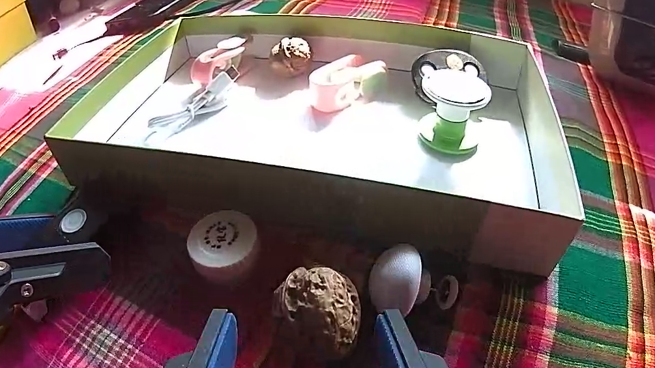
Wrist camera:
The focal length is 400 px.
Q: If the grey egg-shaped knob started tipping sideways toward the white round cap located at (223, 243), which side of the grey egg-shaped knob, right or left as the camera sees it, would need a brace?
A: left
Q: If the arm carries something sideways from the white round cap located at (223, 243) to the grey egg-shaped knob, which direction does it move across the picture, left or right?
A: right
